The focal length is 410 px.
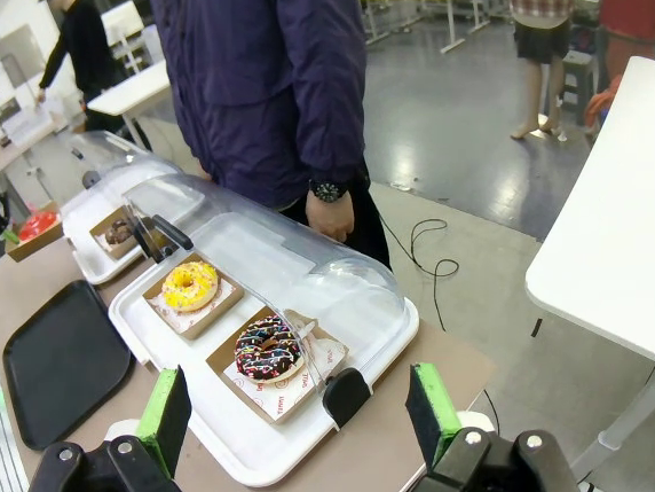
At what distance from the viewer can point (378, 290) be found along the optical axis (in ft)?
1.84

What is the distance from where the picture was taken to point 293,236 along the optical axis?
26.67 inches

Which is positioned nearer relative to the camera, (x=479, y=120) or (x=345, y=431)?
(x=345, y=431)

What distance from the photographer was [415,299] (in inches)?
64.81

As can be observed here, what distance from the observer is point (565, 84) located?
6.818 ft

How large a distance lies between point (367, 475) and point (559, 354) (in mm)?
1180

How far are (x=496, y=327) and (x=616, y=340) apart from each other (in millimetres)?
1035

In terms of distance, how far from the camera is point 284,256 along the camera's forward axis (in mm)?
678

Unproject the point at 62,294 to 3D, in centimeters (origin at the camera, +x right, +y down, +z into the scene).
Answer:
(-56.2, 10.3, 75.2)

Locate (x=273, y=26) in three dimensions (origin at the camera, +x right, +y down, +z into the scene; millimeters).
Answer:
(-76, -307, 524)

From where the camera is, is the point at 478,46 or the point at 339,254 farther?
the point at 478,46

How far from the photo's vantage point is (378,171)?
2428mm

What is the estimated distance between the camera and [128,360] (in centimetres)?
58.2

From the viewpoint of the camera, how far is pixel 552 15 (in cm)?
169.4

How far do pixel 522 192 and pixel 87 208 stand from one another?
1969mm

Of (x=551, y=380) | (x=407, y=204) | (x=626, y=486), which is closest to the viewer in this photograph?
(x=626, y=486)

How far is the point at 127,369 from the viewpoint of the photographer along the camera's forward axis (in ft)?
1.88

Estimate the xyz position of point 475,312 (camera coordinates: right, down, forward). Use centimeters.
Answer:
(56.8, 25.5, 150.9)

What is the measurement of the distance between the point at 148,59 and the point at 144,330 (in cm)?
439.0

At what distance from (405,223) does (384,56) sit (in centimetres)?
270.0

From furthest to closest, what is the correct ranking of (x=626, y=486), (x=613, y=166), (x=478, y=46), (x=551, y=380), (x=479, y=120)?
(x=478, y=46) → (x=479, y=120) → (x=551, y=380) → (x=626, y=486) → (x=613, y=166)

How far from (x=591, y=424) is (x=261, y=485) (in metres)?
1.18
